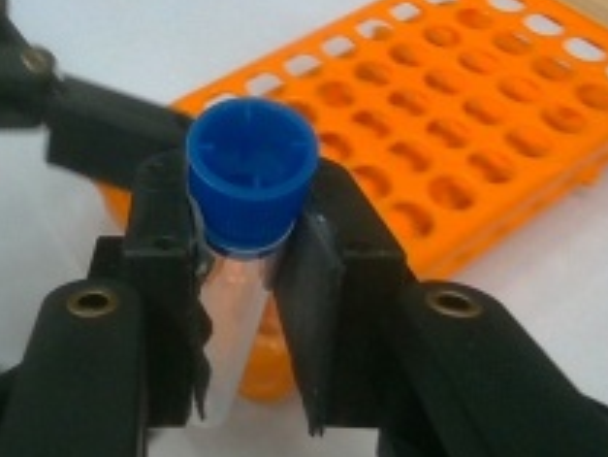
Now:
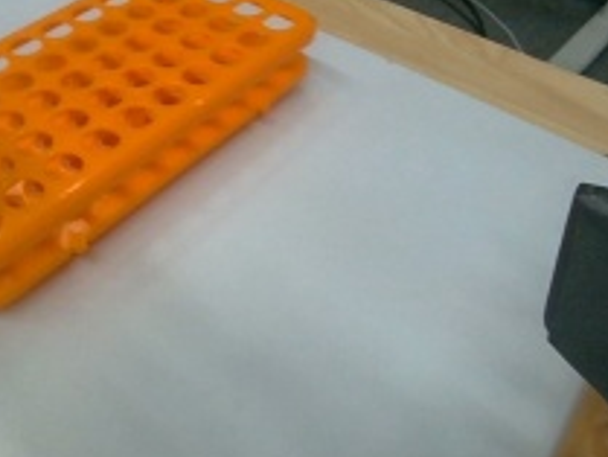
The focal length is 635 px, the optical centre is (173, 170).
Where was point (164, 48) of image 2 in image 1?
[477, 94]
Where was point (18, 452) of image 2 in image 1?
out of view
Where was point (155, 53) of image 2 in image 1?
[466, 101]
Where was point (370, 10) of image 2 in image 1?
out of view
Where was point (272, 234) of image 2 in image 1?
[593, 359]
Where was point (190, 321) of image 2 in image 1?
out of view
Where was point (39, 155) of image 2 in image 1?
hidden
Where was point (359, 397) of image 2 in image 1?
out of view
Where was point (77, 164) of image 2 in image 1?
hidden
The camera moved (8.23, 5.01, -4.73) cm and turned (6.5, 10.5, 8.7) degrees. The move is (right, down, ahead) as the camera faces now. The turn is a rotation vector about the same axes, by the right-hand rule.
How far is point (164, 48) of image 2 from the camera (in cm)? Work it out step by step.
In image 1: (477, 94)
Lens distortion: small
Corrected for the turn = (477, 94) rotated by (-6.5, -10.5, -8.7) degrees = (334, 136)
Parallax in x = 334 - 164 = 170 px
Pixels from centre = 334 - 173 = 161 px
Depth = (focal length × move right - pixels from centre × move ahead) / parallax = (635 × 8.23 - 161 × (-4.73)) / 170 = (5226.05 - (-761.53)) / 170 = 5987.58 / 170 = 35.2 cm
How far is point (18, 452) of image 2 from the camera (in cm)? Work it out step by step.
In image 1: out of view, so can't triangulate
Estimated depth ≈ 24.4 cm
